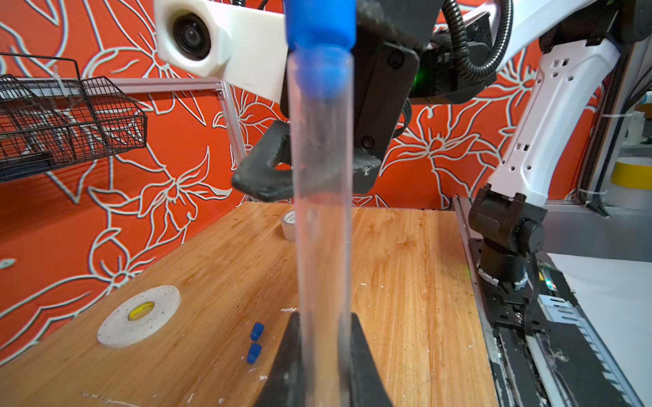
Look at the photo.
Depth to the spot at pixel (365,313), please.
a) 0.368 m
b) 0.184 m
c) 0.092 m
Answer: a
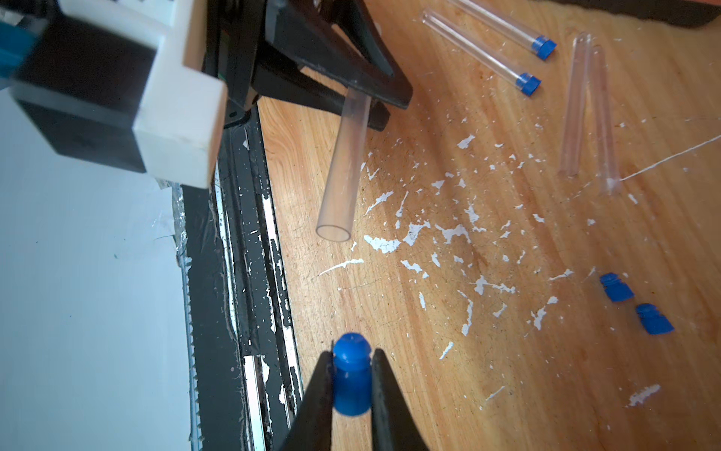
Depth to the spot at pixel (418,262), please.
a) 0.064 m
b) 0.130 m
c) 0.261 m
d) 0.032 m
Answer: c
